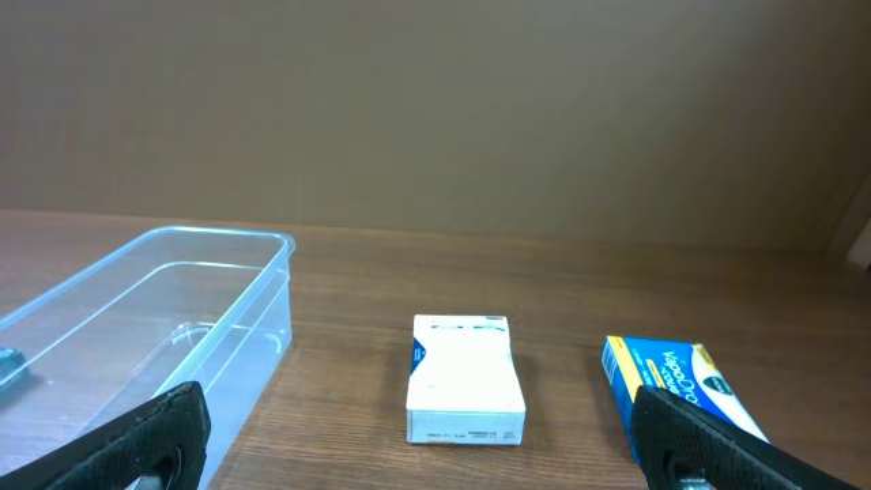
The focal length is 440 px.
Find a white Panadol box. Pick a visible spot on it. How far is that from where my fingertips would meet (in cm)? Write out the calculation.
Where the fingertips would meet: at (430, 405), depth ≈ 9.5 cm
White Panadol box: at (464, 402), depth ≈ 29.3 cm
Ahead = object depth - fingertip depth = 29.3 - 9.5 = 19.8 cm
Right of the fingertips ≈ 2.2 cm
Down from the fingertips ≈ 7.1 cm
Straight-line distance = √(ahead² + right² + down²) = √(19.8² + 2.2² + 7.1²) = 21.1 cm
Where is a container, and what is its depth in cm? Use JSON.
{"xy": [168, 317], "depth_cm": 39.5}
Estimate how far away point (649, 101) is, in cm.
52.4
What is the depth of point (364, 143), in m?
0.571
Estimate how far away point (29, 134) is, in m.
0.598
